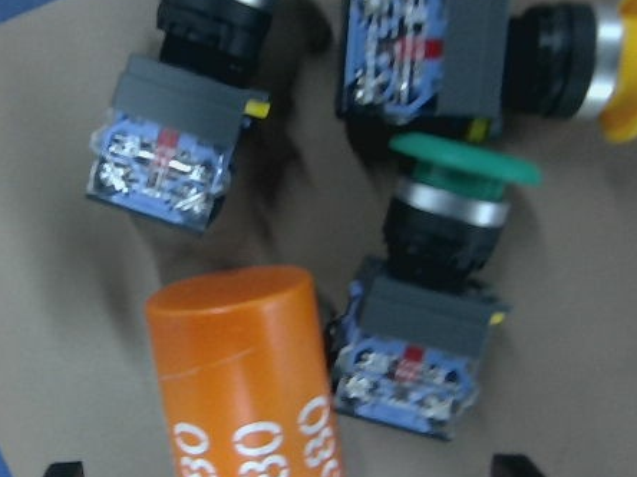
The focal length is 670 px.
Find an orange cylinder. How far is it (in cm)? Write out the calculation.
Pixel: (234, 334)
Opposite edges: (171, 442), (333, 415)
Apparent size = √((333 − 171)² + (442 − 415)²) = 164 px
Real size ≈ 4.2 cm
Distance from the camera = focal length × real size / apparent size = 670 × 4.2 / 164 = 17.2 cm
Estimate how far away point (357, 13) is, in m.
0.162
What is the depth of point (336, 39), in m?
0.190
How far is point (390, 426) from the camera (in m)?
0.177
